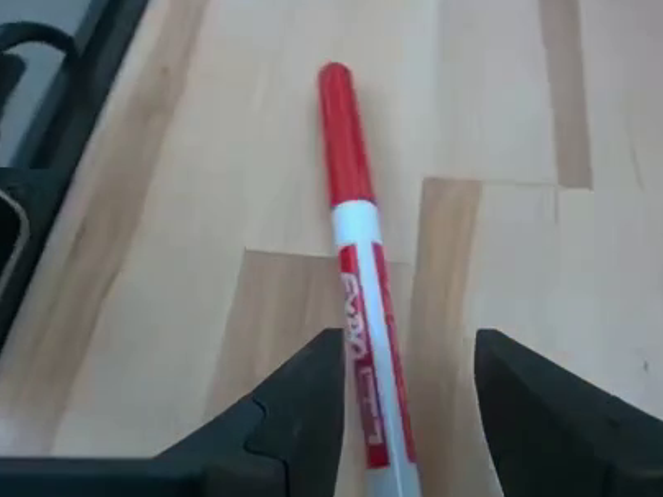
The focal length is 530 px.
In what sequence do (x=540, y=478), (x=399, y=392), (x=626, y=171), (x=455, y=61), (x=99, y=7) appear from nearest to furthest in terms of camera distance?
(x=540, y=478)
(x=399, y=392)
(x=626, y=171)
(x=455, y=61)
(x=99, y=7)

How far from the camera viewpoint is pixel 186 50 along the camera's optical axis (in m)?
0.17

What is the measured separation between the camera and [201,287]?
133mm

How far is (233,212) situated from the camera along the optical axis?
0.14 meters

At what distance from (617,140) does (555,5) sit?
0.175 feet

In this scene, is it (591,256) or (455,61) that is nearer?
(591,256)

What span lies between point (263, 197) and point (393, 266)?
0.04 metres

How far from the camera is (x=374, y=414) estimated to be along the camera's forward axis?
0.11m

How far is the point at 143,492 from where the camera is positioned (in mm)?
36

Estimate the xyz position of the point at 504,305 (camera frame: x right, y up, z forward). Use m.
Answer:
(0.040, -0.013, 0.122)

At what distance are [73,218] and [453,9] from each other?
12.9 centimetres

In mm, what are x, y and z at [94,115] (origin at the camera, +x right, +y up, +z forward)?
(-71, 40, 164)

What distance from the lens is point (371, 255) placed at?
4.85 inches

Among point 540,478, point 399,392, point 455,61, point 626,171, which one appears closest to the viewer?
point 540,478

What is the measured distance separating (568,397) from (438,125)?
9.3 centimetres

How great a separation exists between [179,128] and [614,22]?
0.440 ft

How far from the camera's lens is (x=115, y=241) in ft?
0.47

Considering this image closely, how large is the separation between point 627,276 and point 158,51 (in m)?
0.15

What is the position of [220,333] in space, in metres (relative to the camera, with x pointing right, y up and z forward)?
(-0.026, -0.020, 0.127)

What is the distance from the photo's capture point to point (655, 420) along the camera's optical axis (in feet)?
0.21

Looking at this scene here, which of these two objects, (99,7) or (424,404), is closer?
(424,404)

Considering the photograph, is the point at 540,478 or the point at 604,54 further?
the point at 604,54

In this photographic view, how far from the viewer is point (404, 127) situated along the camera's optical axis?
0.15 m
